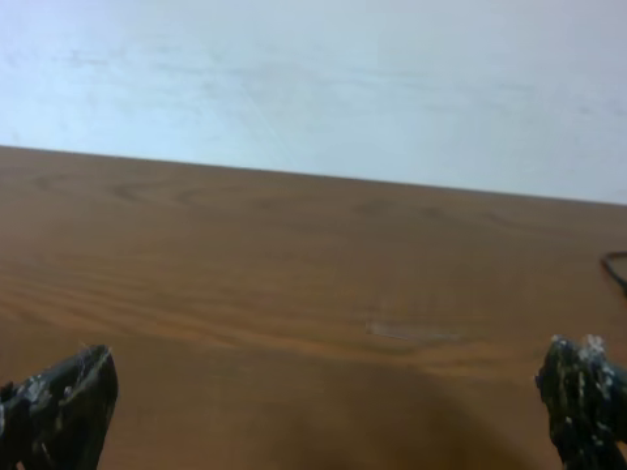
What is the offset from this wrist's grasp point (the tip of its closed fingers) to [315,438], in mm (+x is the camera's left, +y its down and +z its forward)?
(0, 105, 196)

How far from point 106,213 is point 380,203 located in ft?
1.151

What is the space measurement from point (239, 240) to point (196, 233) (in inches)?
2.10

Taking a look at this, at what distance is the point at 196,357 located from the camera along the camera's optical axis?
0.345m

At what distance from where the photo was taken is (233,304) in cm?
39.8

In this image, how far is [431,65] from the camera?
0.544 meters

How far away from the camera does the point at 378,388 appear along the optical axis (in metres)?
0.327

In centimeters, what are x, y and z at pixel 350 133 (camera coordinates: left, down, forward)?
(-5.3, -14.4, 60.3)

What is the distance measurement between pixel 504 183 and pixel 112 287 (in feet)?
1.739

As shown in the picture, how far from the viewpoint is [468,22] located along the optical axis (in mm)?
514

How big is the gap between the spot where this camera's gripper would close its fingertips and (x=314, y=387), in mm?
245

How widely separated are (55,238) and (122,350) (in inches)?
8.09

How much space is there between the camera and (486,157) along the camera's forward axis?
1.956 feet

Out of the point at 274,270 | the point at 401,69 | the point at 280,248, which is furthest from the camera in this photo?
the point at 401,69

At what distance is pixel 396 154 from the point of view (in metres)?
0.611

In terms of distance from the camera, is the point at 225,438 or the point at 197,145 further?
the point at 197,145

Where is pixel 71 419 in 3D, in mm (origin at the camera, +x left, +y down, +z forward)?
(46, 35, 80)

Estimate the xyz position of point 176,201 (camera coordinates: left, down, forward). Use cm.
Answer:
(17.8, -4.4, 55.6)

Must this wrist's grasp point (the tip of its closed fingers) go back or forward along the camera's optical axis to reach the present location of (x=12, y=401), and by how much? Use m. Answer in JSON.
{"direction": "back", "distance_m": 0.026}

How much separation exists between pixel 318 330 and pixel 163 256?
19.4 cm

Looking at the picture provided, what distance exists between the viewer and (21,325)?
366 mm

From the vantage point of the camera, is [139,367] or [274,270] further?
[274,270]

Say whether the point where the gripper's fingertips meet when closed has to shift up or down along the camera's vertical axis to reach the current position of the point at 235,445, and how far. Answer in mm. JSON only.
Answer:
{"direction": "down", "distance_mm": 107}

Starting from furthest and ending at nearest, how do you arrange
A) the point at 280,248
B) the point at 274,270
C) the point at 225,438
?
the point at 280,248 > the point at 274,270 > the point at 225,438

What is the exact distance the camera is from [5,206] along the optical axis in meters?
0.529

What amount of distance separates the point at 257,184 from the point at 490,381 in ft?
1.302

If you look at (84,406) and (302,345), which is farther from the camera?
(302,345)
